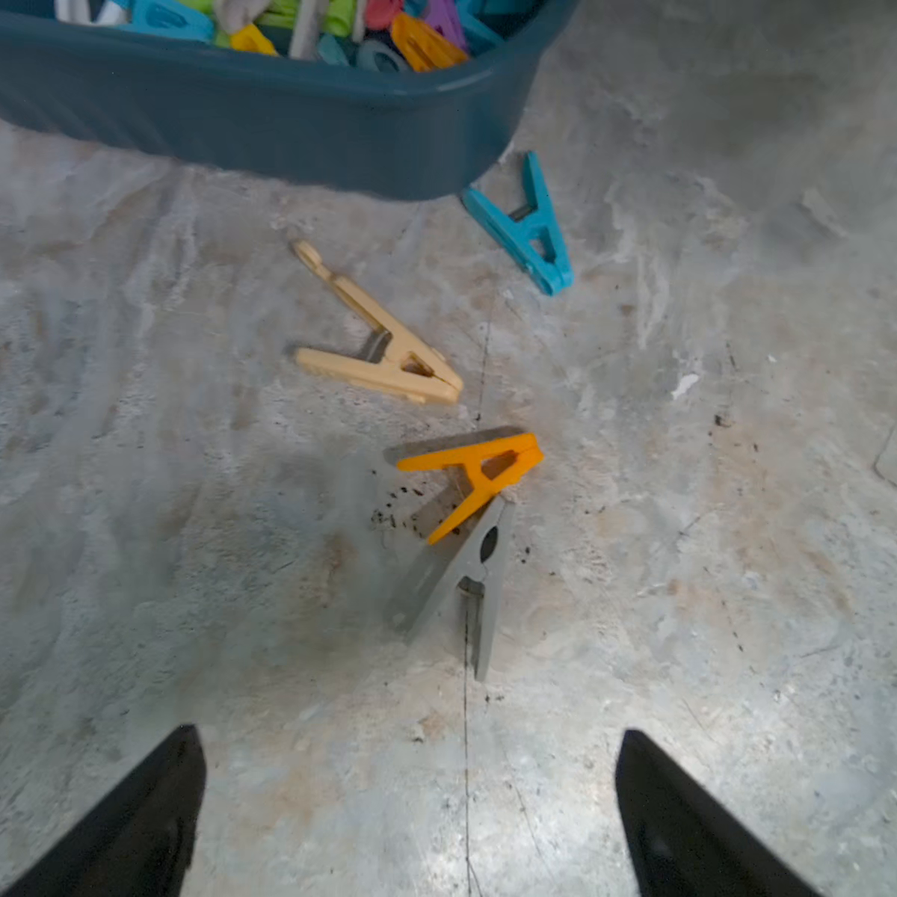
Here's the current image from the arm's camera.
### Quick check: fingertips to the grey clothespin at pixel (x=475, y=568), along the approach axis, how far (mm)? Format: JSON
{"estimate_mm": 68}

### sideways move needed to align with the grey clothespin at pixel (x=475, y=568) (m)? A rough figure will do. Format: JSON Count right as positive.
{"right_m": 0.02}

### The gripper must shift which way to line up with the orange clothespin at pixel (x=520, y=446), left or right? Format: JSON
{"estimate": "right"}

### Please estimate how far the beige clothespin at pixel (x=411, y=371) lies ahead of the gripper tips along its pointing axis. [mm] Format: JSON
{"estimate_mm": 111}

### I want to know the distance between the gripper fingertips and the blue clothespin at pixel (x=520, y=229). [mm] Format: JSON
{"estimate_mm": 156}

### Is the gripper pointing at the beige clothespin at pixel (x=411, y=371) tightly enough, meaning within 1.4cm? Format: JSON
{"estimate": false}

